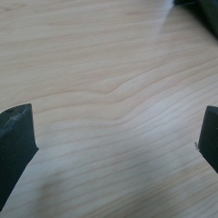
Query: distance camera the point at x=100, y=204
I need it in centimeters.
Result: 10.6 cm
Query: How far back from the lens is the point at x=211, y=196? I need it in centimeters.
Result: 11.4 cm
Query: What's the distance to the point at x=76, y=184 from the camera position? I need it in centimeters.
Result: 11.1 cm
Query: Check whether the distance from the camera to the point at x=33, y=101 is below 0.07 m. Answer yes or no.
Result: no
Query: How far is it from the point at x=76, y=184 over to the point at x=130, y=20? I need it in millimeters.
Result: 186 mm
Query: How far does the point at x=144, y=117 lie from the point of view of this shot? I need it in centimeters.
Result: 14.3 cm
